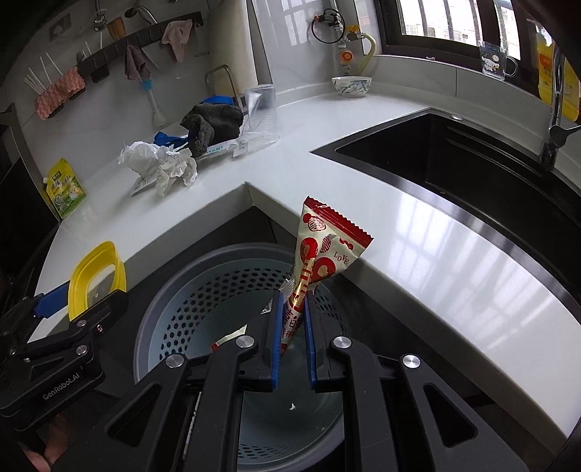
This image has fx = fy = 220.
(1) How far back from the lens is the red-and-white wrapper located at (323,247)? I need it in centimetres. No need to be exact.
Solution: Looks like 12cm.
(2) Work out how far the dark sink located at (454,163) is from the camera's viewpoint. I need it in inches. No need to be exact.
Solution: Somewhere near 16in.
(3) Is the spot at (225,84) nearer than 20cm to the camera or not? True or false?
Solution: false
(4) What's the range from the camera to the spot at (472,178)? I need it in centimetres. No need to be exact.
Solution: Approximately 38cm.
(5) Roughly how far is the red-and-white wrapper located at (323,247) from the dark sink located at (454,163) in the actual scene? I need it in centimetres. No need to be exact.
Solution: It comes to 51cm.
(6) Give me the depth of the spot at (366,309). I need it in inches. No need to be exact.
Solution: The spot at (366,309) sits about 8in away.
